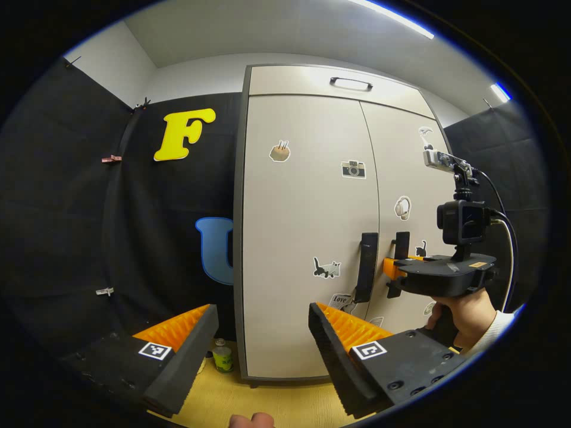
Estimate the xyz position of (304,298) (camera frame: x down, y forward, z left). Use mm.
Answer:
(184, 332, -40)

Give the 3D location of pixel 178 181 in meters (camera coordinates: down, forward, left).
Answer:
(-0.162, 0.700, 0.446)

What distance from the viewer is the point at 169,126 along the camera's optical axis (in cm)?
70.7

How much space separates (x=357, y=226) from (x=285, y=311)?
0.759 ft

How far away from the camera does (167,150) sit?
0.697 meters

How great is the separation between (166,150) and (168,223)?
0.381 meters

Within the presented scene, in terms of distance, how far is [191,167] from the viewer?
710 millimetres

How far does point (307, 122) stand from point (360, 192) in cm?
19.0

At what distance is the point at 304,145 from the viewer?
0.346 m

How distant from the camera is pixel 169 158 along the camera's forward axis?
2.284 feet

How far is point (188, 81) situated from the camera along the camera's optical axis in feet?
2.556

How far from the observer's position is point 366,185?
344mm

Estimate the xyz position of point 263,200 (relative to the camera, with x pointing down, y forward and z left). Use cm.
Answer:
(-2.7, 33.8, 4.0)

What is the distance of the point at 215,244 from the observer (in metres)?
0.698

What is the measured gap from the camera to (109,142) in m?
0.552

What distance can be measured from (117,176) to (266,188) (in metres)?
0.818

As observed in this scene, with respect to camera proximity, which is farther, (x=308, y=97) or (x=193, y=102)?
(x=193, y=102)

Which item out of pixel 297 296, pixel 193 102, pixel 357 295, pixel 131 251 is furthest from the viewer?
pixel 193 102

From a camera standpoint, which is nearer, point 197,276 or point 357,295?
point 357,295

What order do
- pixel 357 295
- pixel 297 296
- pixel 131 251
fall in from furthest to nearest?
1. pixel 131 251
2. pixel 297 296
3. pixel 357 295

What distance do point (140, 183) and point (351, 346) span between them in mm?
939

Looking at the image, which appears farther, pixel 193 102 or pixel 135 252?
pixel 193 102

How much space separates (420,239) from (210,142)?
0.845 meters
